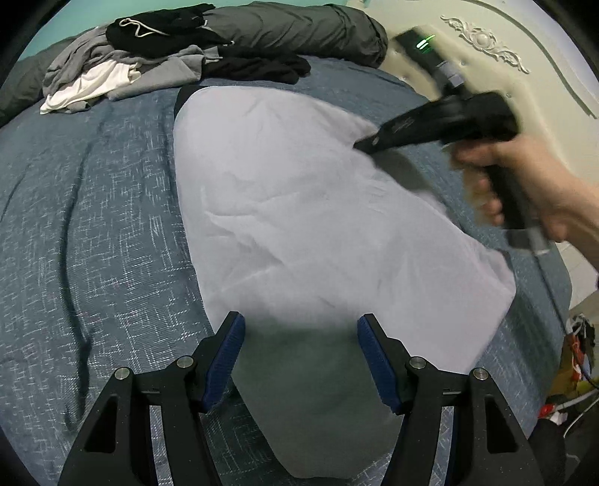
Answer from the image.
In terms of distance from the camera, does the spot at pixel (x=271, y=434) exceed the spot at pixel (x=271, y=177)?
No.

In terms of distance from the camera, does the spot at pixel (x=317, y=406) exceed the spot at pixel (x=437, y=375)?
Yes.

In terms of distance from the camera, does the spot at pixel (x=248, y=76) exceed the spot at pixel (x=401, y=286)?
Yes.

Work out how far the spot at pixel (x=282, y=264) is from the camera's viewpoint.
5.1 inches.

How much distance lies between the spot at pixel (x=317, y=406) and the spot at pixel (x=282, y=264), point to point?
3.2 inches.

